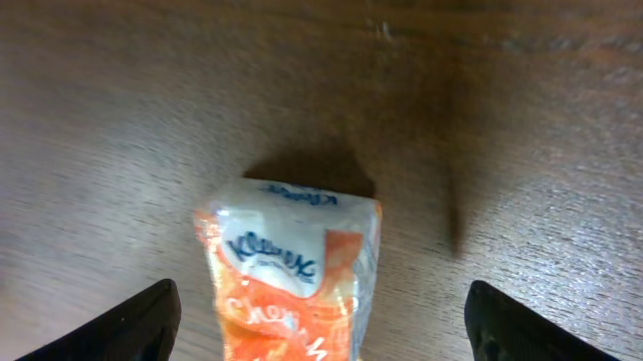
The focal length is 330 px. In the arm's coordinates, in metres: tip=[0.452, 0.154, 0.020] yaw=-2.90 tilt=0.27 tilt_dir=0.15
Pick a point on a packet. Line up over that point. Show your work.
Packet: pixel (288, 236)
Where the gripper would land: (317, 299)
Error right in the image ≈ -0.007 m
Error up in the image ≈ 0.022 m
Image right, in the arm's axes = (cos(yaw), sin(yaw)) = (cos(-2.90), sin(-2.90)) = (-0.971, -0.239)
Image up, in the arm's axes = (-sin(yaw), cos(yaw)) = (0.239, -0.971)
Move = error right * image right + error up * image up = -0.007 * (-0.971, -0.239) + 0.022 * (0.239, -0.971) = (0.012, -0.020) m
Target = tip + move = (0.452, 0.154) + (0.012, -0.020) = (0.464, 0.134) m
Length of the move = sqrt(0.012^2 + (-0.020)^2) = 0.023 m
Lined up to begin with (within 0.02 m)? 0.023 >= 0.02, so no
